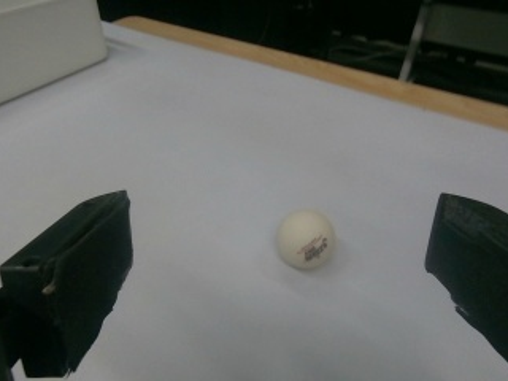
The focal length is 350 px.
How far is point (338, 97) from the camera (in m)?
0.42
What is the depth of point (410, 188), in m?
0.30
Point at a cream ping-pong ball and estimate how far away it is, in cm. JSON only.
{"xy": [307, 234], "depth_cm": 22.2}
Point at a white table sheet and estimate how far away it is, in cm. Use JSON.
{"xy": [234, 142], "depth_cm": 35.4}
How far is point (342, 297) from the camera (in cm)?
22.8
